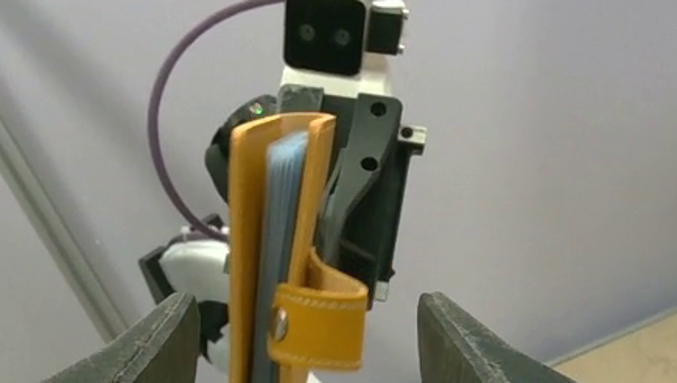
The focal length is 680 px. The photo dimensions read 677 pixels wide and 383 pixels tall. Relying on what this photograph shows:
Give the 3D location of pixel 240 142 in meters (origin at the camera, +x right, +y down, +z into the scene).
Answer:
(-0.027, -0.013, 0.184)

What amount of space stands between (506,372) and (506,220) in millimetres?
790

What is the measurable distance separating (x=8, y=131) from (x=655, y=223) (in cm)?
80.3

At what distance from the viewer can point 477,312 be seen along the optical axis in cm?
89.4

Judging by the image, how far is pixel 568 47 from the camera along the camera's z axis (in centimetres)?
81.5

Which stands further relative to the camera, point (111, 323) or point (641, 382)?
point (111, 323)

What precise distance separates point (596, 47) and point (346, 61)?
1.871 ft

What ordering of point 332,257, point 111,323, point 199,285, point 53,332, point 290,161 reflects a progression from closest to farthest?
point 290,161, point 332,257, point 199,285, point 111,323, point 53,332

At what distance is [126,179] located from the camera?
0.807 meters

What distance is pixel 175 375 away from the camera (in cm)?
11.5

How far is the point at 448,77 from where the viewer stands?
0.811 m

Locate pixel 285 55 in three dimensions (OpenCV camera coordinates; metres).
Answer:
(-0.027, -0.069, 0.349)

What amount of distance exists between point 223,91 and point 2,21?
255 millimetres

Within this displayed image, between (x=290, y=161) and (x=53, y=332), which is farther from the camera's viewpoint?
(x=53, y=332)

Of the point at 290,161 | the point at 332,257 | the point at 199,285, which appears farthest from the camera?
the point at 199,285

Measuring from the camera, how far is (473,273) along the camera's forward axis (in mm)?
880

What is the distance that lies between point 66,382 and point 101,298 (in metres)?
0.770

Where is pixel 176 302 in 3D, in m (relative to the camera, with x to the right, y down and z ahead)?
(-0.032, 0.022, 0.132)

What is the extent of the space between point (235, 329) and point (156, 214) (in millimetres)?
659

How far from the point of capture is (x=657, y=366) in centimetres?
77.6

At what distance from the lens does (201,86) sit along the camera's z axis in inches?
30.91

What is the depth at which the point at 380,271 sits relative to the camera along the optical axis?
12.45 inches

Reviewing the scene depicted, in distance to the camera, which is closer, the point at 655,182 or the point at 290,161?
the point at 290,161
